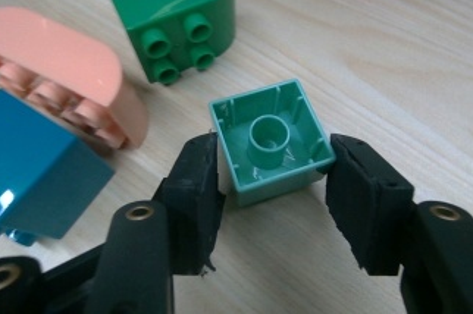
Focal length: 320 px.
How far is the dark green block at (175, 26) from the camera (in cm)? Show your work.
Actual span: about 4.3 cm
Edges: (130, 42), (235, 6)
Apparent span = sqrt((235 - 130)^2 + (42 - 6)^2) = 111 px
Depth = focal length * actual span / apparent span = 320 * 4.3 / 111 = 12.4 cm
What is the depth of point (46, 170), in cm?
8.6
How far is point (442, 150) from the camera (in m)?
0.12
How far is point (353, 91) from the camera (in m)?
0.14
